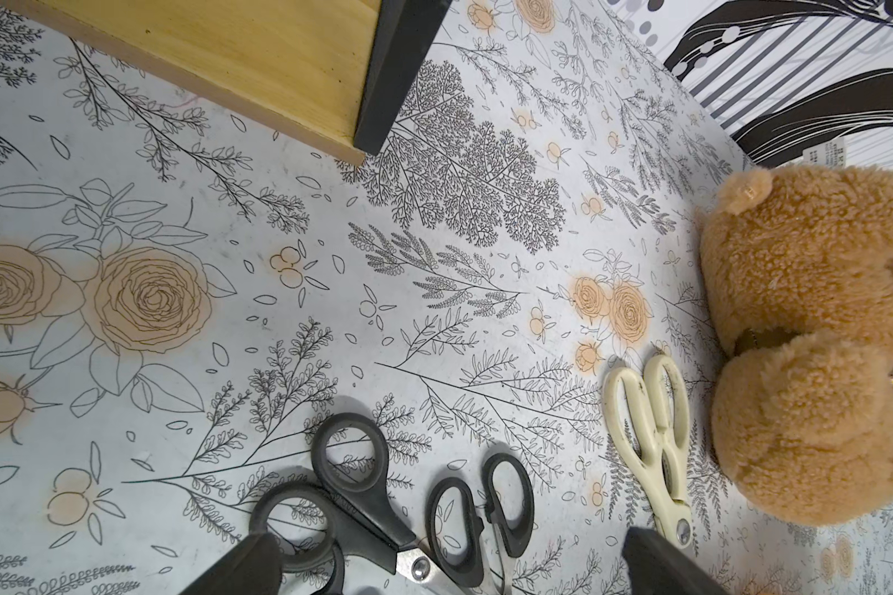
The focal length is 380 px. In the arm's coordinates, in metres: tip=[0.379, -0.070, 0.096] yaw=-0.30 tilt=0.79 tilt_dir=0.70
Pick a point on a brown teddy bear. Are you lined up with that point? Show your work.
Brown teddy bear: at (835, 255)
Going straight down, the gripper lands at: (357, 488)
Offset right in the image: about 0.286 m
Offset up in the image: about 0.121 m
Image right, in the arm's axes = (cos(yaw), sin(yaw)) = (cos(-0.30), sin(-0.30)) = (0.955, -0.296)
Image up, in the arm's axes = (-sin(yaw), cos(yaw)) = (0.296, 0.955)
Move = offset right * image right + offset up * image up = 0.286 * (0.955, -0.296) + 0.121 * (0.296, 0.955) = (0.309, 0.031) m
Target = tip + move = (0.379, -0.070) + (0.309, 0.031) = (0.688, -0.039) m
Length of the move = sqrt(0.309^2 + 0.031^2) = 0.311 m
Lined up (within 0.02 m)? 0.311 >= 0.02, so no
